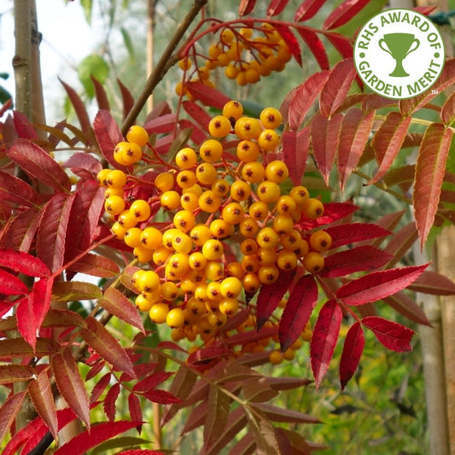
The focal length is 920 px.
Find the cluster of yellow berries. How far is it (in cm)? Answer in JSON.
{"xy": [215, 224], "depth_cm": 46.1}
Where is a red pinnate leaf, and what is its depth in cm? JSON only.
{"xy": [430, 176], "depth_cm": 43.4}
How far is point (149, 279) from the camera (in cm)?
45.7
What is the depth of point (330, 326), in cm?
46.8
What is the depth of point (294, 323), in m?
0.472
